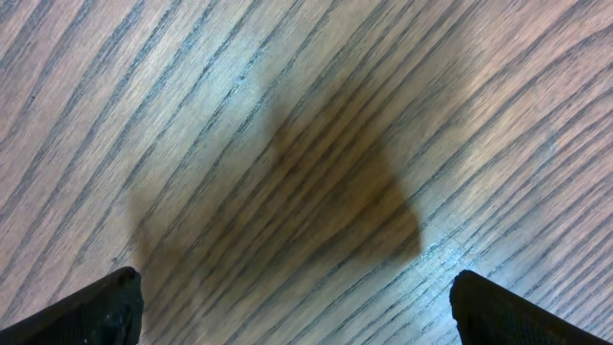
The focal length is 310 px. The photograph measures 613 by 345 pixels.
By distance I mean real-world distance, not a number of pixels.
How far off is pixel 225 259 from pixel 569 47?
0.134 m

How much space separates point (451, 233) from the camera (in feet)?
0.364

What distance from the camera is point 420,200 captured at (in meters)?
0.108

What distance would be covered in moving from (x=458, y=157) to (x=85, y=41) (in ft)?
0.416

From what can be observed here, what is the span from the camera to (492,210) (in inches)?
4.31

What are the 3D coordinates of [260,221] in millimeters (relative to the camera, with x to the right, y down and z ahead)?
(-15, 18, 110)

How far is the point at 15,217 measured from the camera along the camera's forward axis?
0.109 m

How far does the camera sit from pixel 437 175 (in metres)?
0.107

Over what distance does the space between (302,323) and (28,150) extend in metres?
0.114

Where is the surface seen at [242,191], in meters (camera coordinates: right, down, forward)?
(-0.021, 0.007, 0.107)

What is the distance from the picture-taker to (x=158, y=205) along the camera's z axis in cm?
10.8

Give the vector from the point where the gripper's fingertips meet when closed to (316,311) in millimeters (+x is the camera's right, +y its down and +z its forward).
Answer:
(5, 18, 22)

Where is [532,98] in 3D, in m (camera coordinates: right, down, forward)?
(0.075, -0.024, 0.101)

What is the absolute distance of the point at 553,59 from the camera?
0.324 feet

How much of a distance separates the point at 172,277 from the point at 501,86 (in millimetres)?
132

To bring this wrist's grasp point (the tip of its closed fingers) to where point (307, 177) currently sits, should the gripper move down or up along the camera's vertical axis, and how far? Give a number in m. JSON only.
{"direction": "up", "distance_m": 0.033}

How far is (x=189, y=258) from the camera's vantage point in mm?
112

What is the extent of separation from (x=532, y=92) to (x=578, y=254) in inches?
2.49

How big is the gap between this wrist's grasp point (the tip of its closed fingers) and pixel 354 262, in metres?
0.026

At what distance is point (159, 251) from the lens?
0.112 m

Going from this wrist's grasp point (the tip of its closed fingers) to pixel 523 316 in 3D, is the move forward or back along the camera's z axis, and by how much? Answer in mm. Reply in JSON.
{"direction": "back", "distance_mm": 28}
